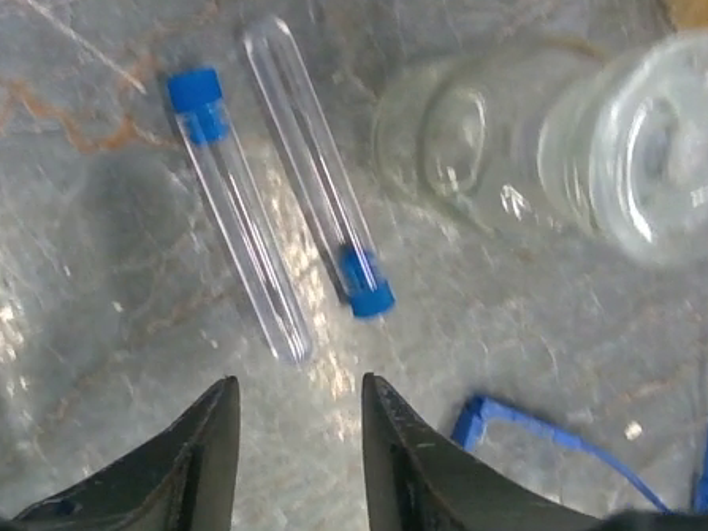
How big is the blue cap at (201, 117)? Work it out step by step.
Physical size ≈ 1.8 cm
Edges: (190, 71), (208, 144)
Size in pixels = √((208 − 190)² + (144 − 71)²) = 75 px
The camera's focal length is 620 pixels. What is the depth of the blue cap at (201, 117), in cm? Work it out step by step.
Distance from the camera = focal length × physical size ÷ size in pixels = 620 × 1.8 ÷ 75 = 14.9 cm
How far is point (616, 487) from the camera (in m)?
0.25
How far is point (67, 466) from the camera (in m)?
0.18
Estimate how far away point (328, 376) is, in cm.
19.5
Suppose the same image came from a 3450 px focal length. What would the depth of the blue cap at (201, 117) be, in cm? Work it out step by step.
Distance from the camera = focal length × physical size ÷ size in pixels = 3450 × 1.8 ÷ 75 = 82.8 cm
